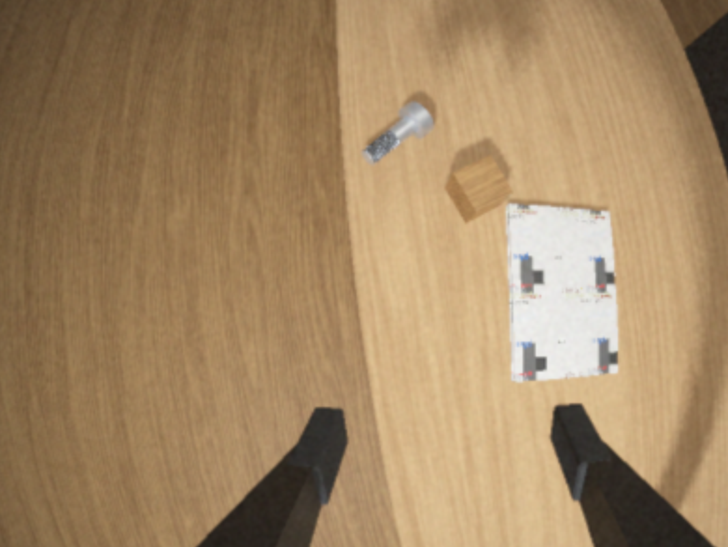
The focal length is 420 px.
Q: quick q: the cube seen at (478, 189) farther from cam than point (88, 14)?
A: No
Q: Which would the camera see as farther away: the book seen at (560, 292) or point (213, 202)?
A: Point (213, 202)
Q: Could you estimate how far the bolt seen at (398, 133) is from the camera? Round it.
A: Around 0.39 m
